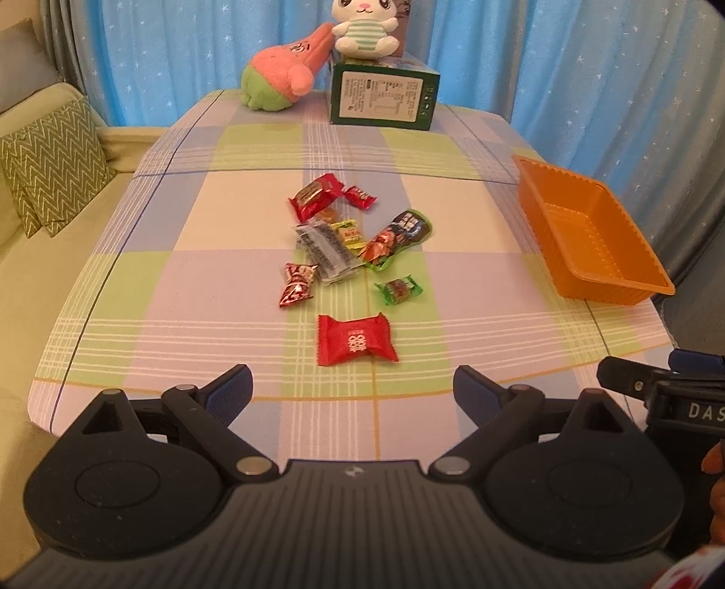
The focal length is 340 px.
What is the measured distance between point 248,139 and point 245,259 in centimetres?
29.4

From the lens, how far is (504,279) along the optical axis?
1.239 ft

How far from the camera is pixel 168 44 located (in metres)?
0.816

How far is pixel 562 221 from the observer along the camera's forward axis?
0.478m

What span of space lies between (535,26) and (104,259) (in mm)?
1075

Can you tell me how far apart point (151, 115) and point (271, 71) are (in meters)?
0.849

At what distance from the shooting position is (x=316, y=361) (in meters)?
0.288

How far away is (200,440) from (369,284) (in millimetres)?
291

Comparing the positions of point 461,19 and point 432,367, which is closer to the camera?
point 432,367

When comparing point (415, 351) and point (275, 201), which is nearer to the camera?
point (415, 351)

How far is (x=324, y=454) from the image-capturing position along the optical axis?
237 millimetres

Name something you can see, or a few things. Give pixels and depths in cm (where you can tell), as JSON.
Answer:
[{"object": "zigzag cushion", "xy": [54, 159]}, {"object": "red packet", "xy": [355, 340], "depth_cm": 28.0}, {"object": "red-and-white sweet", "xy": [296, 285], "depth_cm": 32.1}, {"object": "white plush rabbit", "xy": [365, 33], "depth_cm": 49.2}, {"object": "green box", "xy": [383, 97], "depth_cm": 56.7}, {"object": "pink-and-green plush", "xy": [281, 74], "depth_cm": 55.8}]

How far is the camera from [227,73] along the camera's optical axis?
2.861ft

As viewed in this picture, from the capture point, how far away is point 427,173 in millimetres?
511

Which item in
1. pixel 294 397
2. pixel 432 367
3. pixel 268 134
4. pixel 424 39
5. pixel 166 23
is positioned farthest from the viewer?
pixel 166 23

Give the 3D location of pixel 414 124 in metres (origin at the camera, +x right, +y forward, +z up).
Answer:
(0.122, 0.614, 0.323)

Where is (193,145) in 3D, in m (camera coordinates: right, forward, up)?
(-0.282, 0.512, 0.248)

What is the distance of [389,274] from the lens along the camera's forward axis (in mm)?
363
